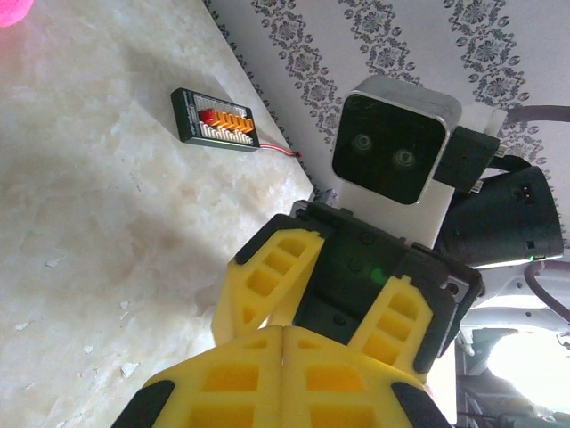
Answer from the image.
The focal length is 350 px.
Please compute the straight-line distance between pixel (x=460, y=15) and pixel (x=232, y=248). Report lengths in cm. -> ~46.9 centimetres
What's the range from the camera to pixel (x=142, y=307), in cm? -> ~34.0 centimetres
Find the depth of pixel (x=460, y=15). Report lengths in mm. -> ~505 millimetres
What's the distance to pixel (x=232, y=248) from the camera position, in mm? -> ~464 millimetres
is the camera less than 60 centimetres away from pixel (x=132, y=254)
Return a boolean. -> true
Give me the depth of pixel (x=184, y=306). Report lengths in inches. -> ~14.9 inches
